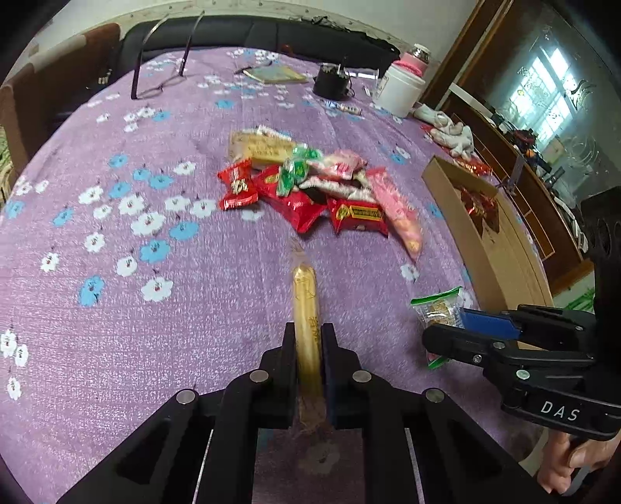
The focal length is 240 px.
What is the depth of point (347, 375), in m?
0.08
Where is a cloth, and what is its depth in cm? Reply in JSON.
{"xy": [117, 349], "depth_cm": 10.3}
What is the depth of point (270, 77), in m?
0.34
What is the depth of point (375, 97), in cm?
40.1
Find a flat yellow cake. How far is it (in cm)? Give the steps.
Pixel: (307, 310)
Opposite edges: (295, 336), (320, 335)
Size in the image = sqrt((320 - 295)^2 + (336 - 335)^2) = 25 px
Actual size: about 1.2 cm
Distance from the camera = focal length * actual size / size in the image = 240 * 1.2 / 25 = 11.5 cm
